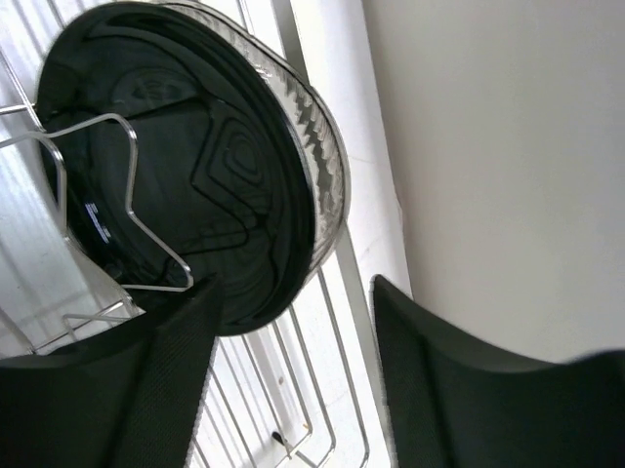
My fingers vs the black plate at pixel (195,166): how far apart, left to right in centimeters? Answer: About 4.1 cm left.
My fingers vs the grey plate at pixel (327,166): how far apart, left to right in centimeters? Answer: About 1.2 cm right.
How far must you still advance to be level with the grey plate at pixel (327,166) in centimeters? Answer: 3.1 cm ahead.
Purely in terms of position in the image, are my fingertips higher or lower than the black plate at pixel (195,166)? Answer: In the image, the fingertips appear lower than the black plate at pixel (195,166).
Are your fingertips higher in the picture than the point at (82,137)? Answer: No.
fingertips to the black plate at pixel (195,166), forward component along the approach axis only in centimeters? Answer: 3.8 cm along the approach axis.
